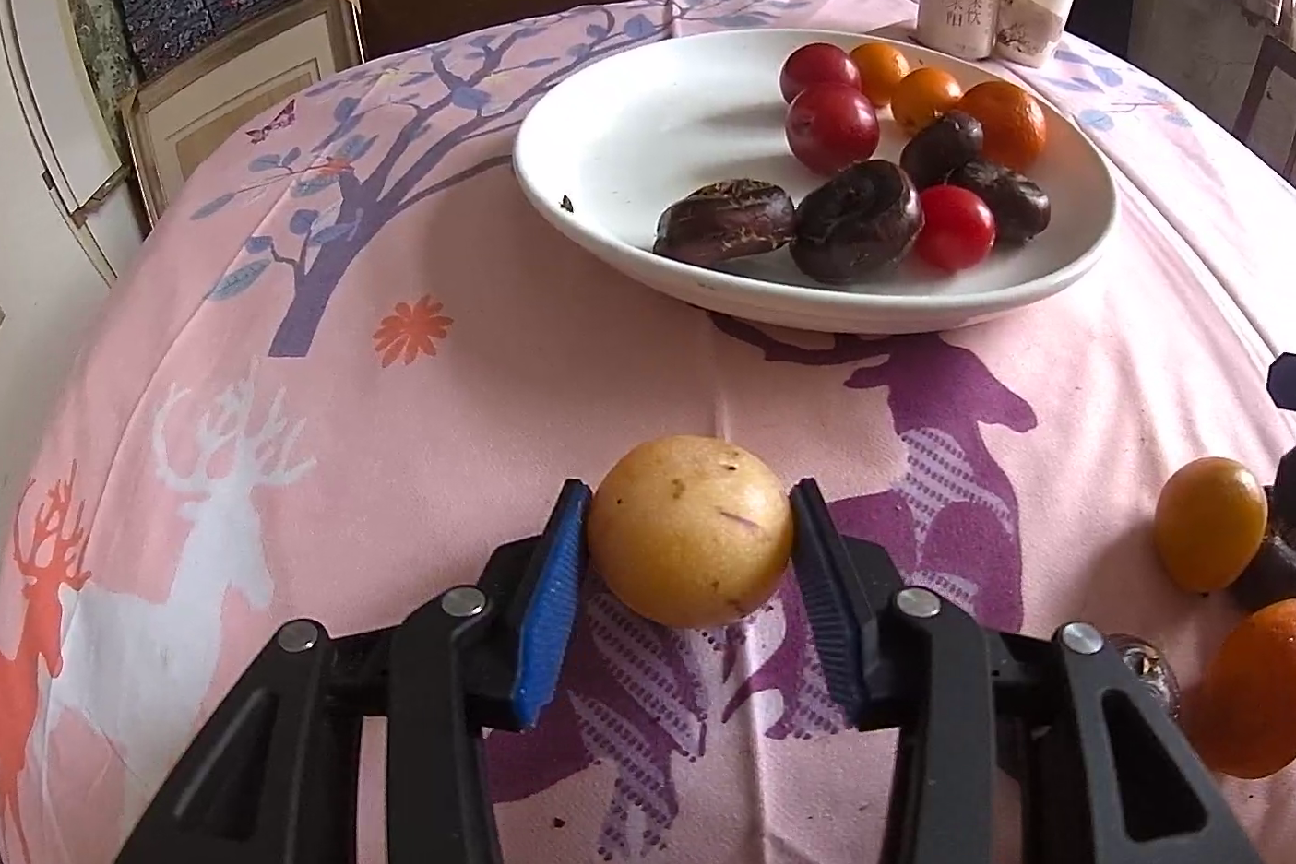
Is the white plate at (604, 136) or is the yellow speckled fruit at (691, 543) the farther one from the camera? The white plate sits farther back.
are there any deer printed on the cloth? yes, there are deer printed on it.
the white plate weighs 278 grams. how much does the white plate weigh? the white plate weighs 278 grams.
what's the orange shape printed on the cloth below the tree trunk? it's a flower.
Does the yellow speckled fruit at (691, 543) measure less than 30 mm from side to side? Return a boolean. false
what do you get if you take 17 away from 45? 45 minus 17 is 28.
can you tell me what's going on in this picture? a black gripper with blue pads is holding a round yellow fruit over a pink patterned tablecloth, with a white plate of red, orange and dark brown fruit behind it and more fruit off to the right.
